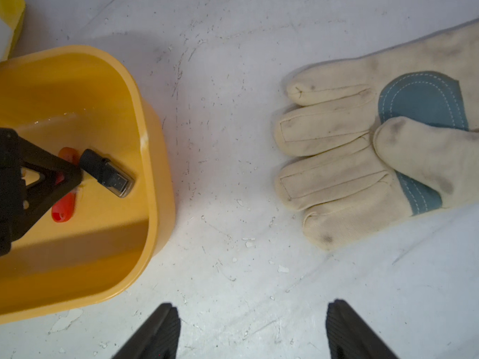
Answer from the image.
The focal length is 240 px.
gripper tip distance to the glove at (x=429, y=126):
7.7 in
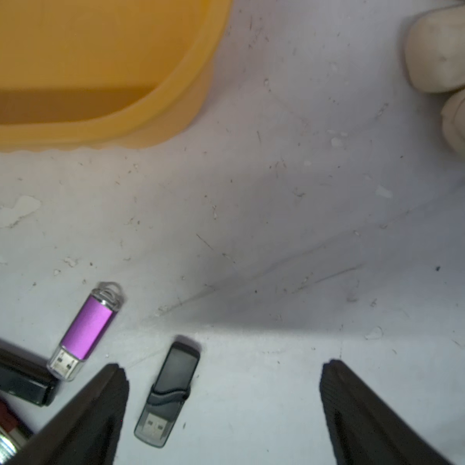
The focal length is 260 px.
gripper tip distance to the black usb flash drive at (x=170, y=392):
2.6 in
